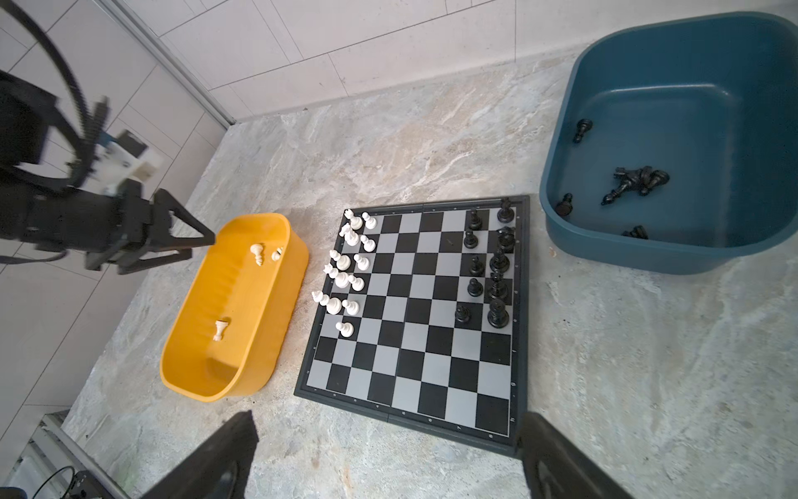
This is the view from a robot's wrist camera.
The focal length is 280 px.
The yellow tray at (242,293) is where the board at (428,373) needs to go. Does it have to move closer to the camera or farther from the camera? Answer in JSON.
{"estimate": "farther"}
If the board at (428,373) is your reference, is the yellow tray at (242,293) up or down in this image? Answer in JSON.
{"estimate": "up"}
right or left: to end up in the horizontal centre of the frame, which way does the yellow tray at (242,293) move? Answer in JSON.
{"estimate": "right"}
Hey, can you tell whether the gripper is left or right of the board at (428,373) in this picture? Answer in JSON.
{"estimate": "left"}
